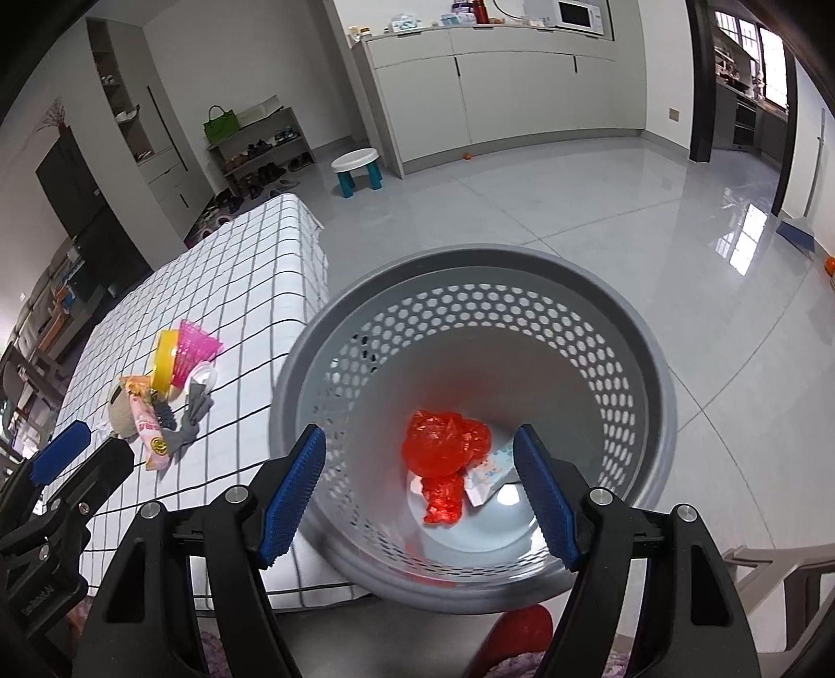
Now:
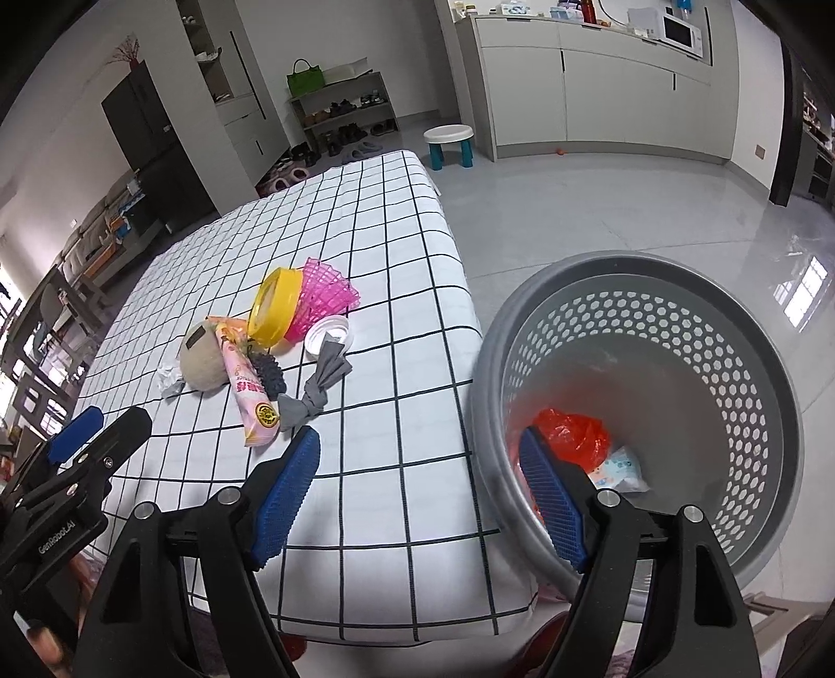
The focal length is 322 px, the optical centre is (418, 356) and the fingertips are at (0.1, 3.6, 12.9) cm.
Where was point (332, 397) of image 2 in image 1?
[202, 426]
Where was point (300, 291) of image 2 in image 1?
[177, 347]
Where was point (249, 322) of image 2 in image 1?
[151, 377]
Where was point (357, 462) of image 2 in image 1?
[214, 473]
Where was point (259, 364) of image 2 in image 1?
[158, 409]
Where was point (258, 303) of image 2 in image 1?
[154, 361]
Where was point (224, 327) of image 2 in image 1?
[130, 384]
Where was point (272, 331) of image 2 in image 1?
[162, 382]
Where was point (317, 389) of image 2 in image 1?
[189, 422]
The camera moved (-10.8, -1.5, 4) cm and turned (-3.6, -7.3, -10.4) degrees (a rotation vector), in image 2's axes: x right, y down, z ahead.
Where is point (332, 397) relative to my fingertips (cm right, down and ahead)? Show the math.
In image 1: (202, 426)
Lens distortion: too large to triangulate
Depth by eye ≈ 22.2 cm
Right of the camera ≈ -6.1 cm
Down from the camera ≈ 2.9 cm
From the fingertips = (right, down, depth) - fingertips = (-6.1, 2.9, 22.2) - (0.1, 3.6, 12.9) = (-6.2, -0.7, 9.3) cm
Between the fingers? no
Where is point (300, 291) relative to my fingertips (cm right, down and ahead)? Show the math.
In image 1: (177, 347)
Lens distortion: too large to triangulate
Depth by eye ≈ 24.8 cm
Right of the camera ≈ -9.7 cm
Down from the camera ≈ -5.3 cm
From the fingertips = (right, down, depth) - fingertips = (-9.7, -5.3, 24.8) - (0.1, 3.6, 12.9) = (-9.8, -8.9, 11.9) cm
Between the fingers? no
